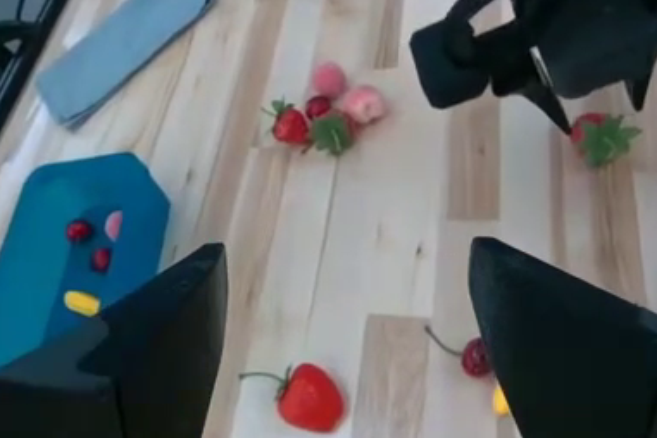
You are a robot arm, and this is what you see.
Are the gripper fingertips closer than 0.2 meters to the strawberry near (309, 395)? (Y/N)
N

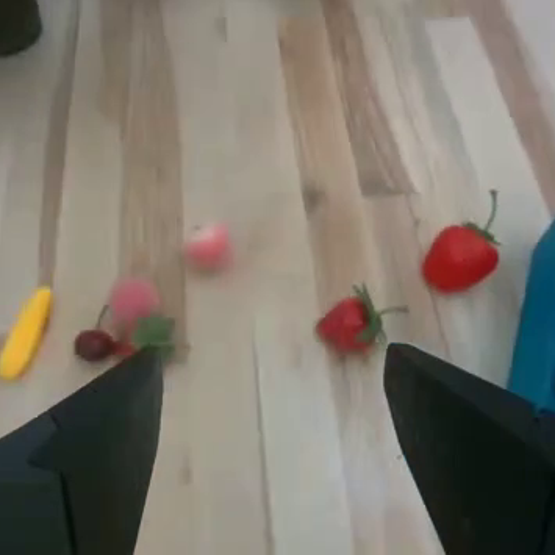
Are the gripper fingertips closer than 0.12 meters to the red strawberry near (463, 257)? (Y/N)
N

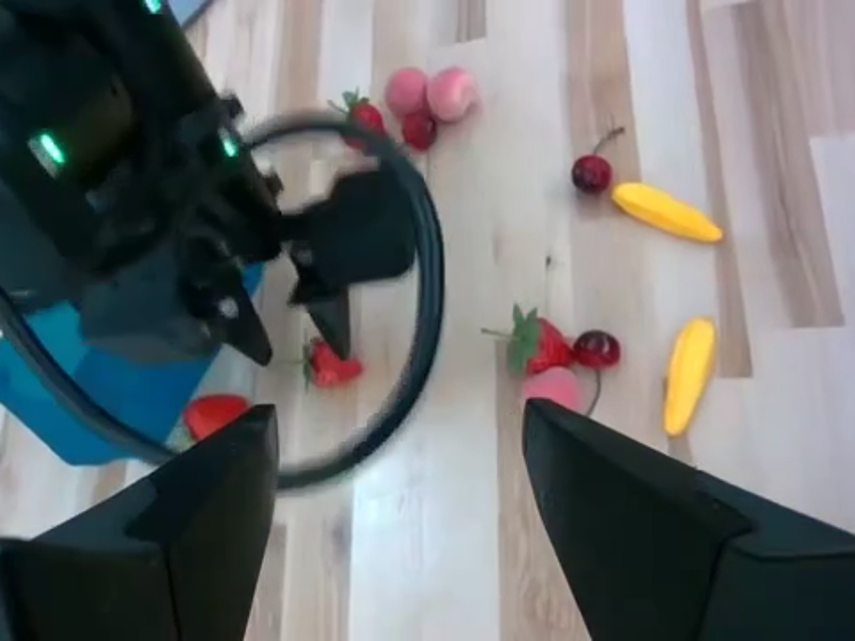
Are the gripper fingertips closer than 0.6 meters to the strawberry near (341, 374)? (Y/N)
Y

